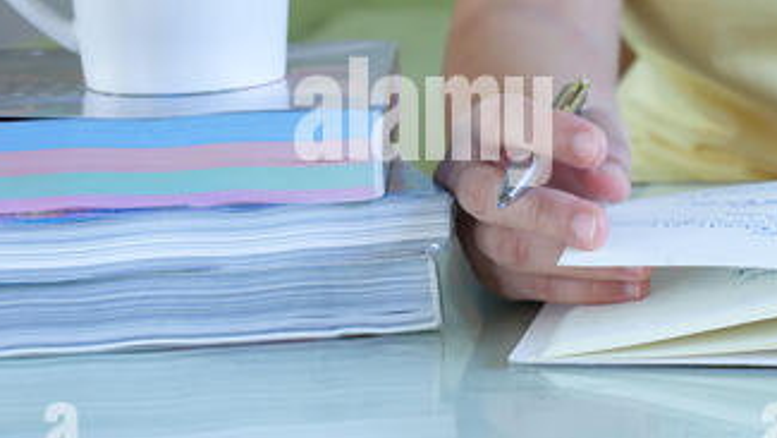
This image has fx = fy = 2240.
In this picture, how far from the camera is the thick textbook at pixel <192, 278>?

I'd say 85.7 centimeters.

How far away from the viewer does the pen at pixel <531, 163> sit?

Depth: 89.1 centimeters.

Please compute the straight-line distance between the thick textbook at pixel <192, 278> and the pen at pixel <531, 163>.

roughly 14.3 centimeters

